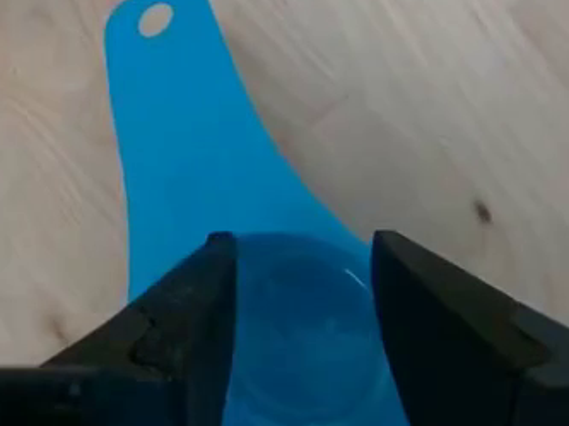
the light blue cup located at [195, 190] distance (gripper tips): 1.6 inches
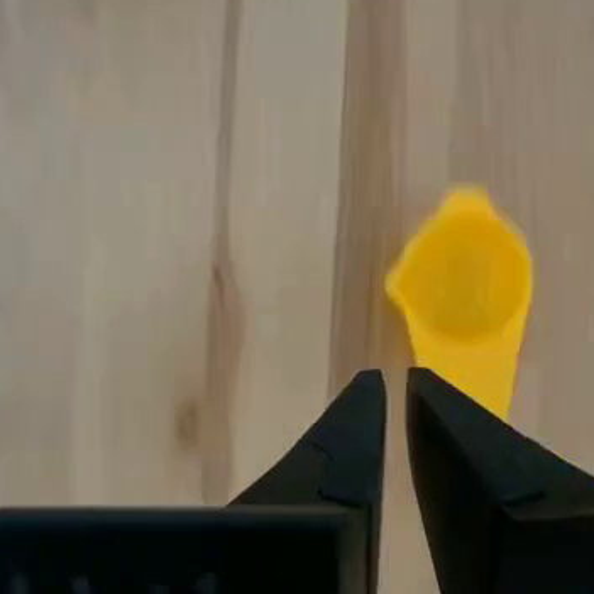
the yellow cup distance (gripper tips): 4.2 inches
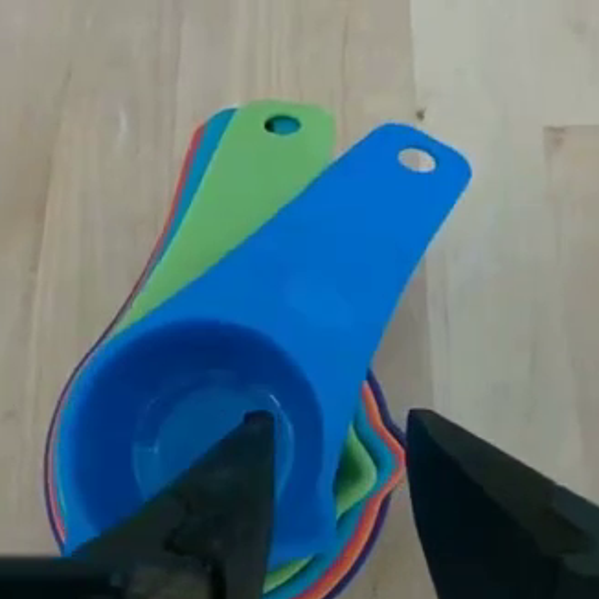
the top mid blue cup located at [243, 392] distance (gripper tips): 1.2 inches
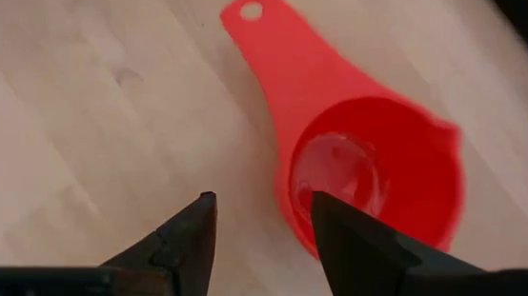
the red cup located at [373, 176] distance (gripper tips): 2.9 inches
